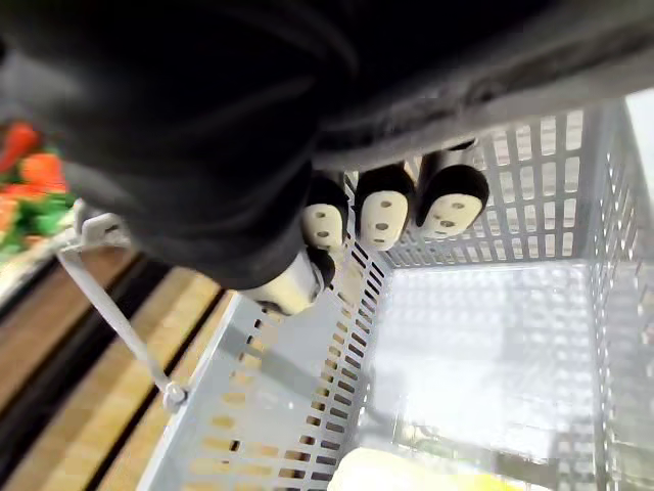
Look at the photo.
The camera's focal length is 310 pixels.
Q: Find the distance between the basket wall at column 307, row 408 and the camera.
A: About 0.269 m.
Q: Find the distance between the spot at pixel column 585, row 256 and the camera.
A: About 0.280 m.
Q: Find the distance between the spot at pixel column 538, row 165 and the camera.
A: About 0.223 m.
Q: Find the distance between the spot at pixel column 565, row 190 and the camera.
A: About 0.233 m.
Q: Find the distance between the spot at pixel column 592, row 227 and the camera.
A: About 0.244 m.
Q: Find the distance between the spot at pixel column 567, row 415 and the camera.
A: About 0.239 m.
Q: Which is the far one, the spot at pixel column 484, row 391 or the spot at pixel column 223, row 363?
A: The spot at pixel column 484, row 391.
